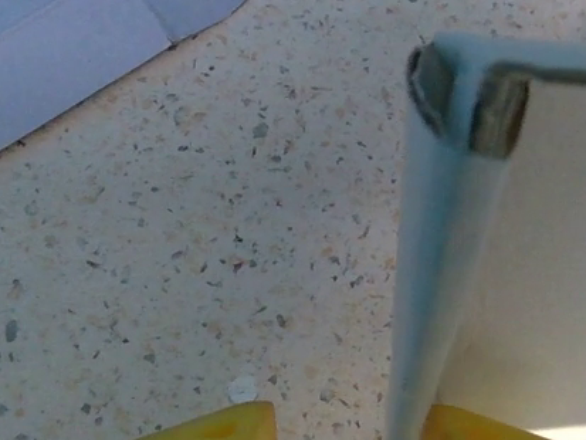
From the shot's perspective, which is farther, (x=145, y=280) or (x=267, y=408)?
(x=145, y=280)

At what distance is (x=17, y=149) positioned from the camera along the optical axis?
0.165m

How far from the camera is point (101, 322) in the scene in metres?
0.149

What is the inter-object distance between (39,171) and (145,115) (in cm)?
3.4

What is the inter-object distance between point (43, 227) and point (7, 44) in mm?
53

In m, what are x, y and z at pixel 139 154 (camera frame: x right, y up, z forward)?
(-0.043, 0.019, 0.161)

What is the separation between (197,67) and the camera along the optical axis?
0.167 meters

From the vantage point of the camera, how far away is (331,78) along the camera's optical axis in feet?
0.532

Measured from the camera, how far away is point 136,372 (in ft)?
0.474

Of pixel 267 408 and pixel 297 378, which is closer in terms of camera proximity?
pixel 267 408

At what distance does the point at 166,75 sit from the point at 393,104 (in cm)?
6.7

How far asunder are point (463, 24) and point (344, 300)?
0.090 metres

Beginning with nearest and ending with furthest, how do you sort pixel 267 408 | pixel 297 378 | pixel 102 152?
pixel 267 408 → pixel 297 378 → pixel 102 152

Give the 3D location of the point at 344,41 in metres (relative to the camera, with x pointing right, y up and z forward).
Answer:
(0.015, 0.053, 0.165)

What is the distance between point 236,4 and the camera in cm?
17.1

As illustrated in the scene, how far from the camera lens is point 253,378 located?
14.1 cm

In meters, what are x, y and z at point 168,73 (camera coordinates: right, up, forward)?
(-0.037, 0.043, 0.168)

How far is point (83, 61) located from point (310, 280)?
0.091 meters

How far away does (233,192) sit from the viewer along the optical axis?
156 millimetres

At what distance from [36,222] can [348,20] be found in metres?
0.107

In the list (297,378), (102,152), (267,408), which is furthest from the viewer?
(102,152)

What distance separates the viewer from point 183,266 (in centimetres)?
15.1
